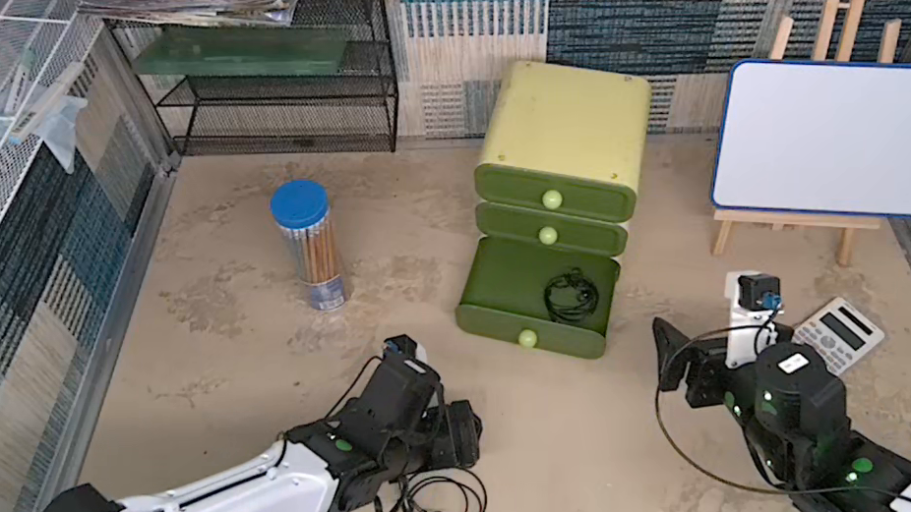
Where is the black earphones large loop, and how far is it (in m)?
(549, 288), 1.035 m
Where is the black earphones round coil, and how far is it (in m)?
(569, 295), 1.033 m
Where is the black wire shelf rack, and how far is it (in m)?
(322, 81), 1.168 m
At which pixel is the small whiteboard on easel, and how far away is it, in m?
(804, 142), 0.996 m
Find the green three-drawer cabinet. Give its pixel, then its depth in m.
(557, 174), 0.889 m
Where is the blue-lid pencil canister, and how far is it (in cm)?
(300, 208), 88.7 cm
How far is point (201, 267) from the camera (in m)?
1.087
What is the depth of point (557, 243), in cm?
96.8
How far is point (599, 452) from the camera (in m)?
0.901
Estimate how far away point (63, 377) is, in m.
0.980
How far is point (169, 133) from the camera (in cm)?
115.8
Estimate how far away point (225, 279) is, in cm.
106.8
